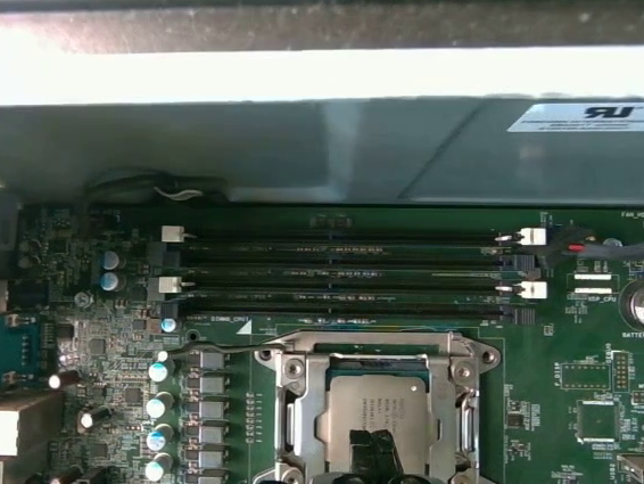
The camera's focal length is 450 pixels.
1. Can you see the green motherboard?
Yes
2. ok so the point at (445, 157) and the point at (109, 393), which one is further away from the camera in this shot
The point at (109, 393)
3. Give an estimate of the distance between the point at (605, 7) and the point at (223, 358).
17.4 centimetres
